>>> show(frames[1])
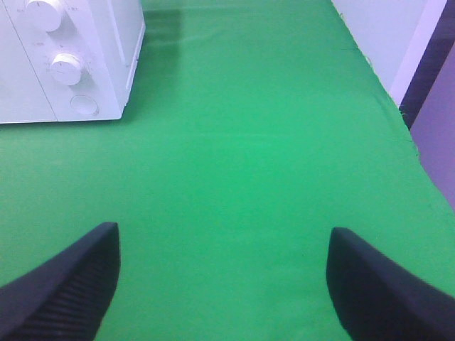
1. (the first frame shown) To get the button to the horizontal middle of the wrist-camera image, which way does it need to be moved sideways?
right
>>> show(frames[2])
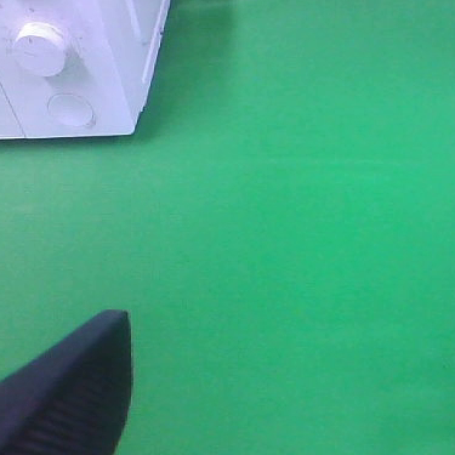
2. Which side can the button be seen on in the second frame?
left
